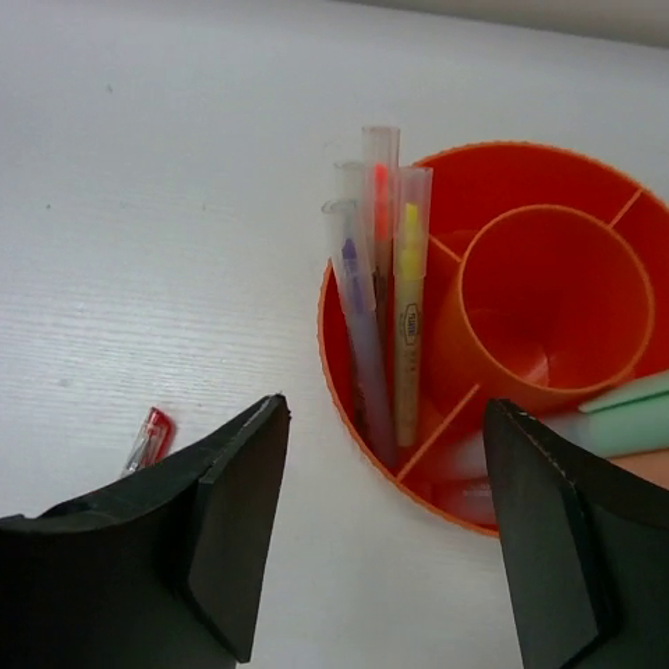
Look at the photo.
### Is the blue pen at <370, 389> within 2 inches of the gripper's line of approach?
Yes

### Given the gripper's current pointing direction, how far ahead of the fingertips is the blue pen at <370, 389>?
1.1 inches

